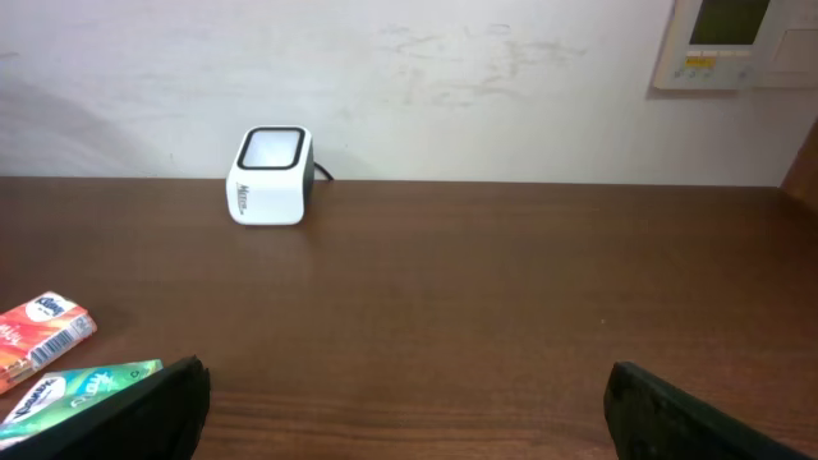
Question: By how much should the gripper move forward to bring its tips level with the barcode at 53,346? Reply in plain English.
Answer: Along the gripper's pointing direction, the barcode at 53,346 lies ahead of the fingertips by 17.1 centimeters.

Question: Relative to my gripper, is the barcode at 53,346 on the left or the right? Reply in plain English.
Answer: To line up with the barcode at 53,346, the gripper must shift left.

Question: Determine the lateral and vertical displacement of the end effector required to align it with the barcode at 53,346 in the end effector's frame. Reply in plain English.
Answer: To center the barcode at 53,346 on the tool axis, the gripper moves 26.7 centimeters to the left and 13.9 centimeters down.

